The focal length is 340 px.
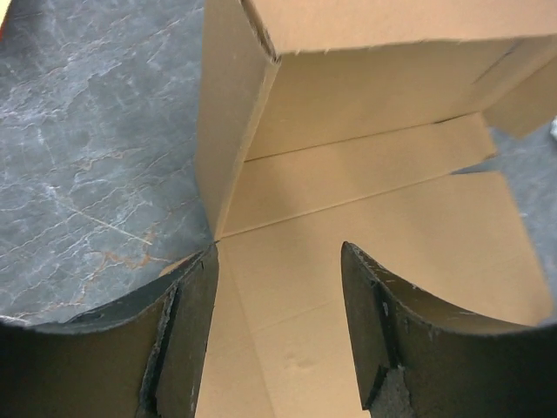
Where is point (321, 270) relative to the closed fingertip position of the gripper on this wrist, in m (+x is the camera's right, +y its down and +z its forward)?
(0.034, 0.032, 0.142)

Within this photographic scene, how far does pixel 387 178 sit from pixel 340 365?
0.177 meters

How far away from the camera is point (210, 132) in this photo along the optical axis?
0.628 feet

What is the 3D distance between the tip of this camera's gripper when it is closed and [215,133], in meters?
0.074

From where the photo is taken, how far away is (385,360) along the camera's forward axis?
0.085 metres

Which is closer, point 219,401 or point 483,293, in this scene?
point 219,401

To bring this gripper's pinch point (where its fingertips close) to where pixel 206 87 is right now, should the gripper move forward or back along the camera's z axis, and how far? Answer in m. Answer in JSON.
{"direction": "forward", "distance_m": 0.025}

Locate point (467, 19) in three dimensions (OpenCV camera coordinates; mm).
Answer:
(75, -77, 137)

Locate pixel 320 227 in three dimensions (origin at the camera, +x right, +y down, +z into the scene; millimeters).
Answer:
(32, 16, 300)

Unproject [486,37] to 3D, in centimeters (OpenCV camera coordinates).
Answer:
(8.2, -7.0, 13.6)

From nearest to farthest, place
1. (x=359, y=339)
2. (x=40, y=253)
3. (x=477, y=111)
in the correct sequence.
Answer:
(x=359, y=339) < (x=40, y=253) < (x=477, y=111)

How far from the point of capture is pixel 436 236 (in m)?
0.336

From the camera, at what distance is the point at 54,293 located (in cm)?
22.8

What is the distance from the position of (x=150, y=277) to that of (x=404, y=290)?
203 millimetres

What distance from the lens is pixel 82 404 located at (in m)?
0.055

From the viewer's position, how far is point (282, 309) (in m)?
0.273

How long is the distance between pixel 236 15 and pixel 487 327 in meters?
0.116

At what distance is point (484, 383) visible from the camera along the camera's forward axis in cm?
4.9

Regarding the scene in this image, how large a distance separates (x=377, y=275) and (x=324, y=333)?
0.189 metres

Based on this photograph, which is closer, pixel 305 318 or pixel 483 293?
pixel 305 318

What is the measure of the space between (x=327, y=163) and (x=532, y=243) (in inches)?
10.06

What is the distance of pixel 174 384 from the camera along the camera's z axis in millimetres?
89

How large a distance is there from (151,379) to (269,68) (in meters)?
0.090

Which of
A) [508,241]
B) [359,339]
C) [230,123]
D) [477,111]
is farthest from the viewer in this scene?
[477,111]

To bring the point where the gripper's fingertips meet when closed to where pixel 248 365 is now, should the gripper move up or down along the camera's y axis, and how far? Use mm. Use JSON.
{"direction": "down", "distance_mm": 98}

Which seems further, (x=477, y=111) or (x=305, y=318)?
(x=477, y=111)

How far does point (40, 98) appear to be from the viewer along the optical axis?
25.3 cm
